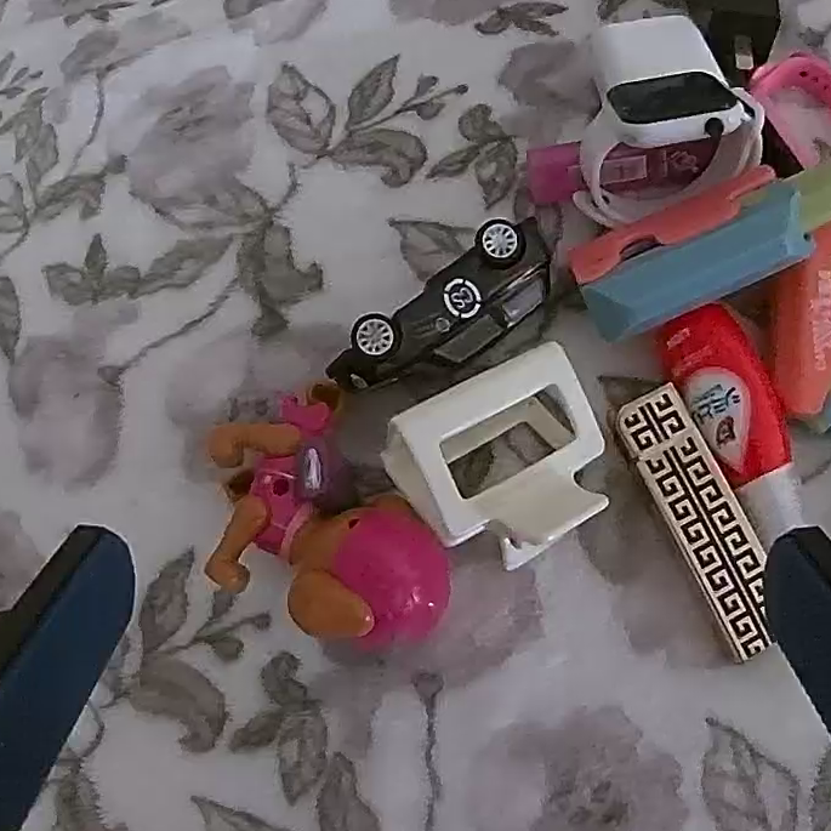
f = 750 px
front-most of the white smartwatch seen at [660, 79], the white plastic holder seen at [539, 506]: white plastic holder
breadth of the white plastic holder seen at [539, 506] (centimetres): 5.4
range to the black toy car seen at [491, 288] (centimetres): 21.0
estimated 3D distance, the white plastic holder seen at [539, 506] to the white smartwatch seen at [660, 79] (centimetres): 13.6
